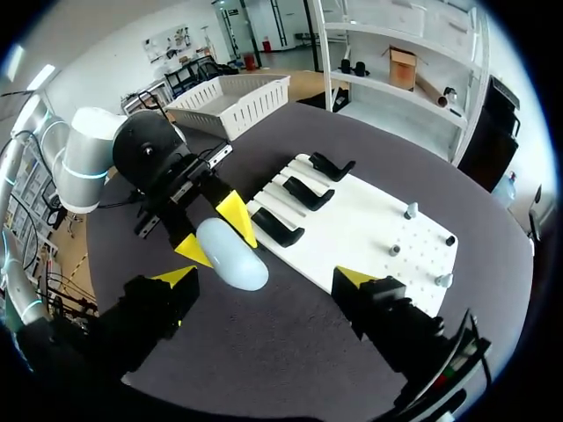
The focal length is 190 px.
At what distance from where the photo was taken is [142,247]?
0.263 metres

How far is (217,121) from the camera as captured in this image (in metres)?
0.348

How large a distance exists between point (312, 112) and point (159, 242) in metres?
0.429

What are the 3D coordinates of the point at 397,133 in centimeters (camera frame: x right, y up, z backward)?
(103.6, 58.8, -118.2)

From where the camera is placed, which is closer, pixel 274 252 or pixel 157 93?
pixel 274 252

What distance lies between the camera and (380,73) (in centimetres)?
103.6

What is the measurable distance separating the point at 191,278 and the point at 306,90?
9.124 ft

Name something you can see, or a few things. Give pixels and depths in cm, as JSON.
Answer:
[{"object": "small pegs", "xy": [408, 211], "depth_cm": 17.9}, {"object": "pale blue egg-shaped earbud case", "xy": [233, 258], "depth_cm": 9.6}, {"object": "white flat stand board", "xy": [369, 220], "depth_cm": 21.2}]

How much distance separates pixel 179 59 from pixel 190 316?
4.789 meters

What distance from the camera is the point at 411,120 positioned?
4.131ft

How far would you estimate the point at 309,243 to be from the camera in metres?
0.213

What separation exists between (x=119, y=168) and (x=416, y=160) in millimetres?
436

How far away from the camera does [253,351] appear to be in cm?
15.6

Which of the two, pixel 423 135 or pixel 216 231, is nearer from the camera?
pixel 216 231

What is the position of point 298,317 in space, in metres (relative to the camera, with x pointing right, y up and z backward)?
(0.030, -0.122, -0.172)

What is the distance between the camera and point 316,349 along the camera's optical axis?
0.147 metres

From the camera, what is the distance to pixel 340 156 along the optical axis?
0.975 feet
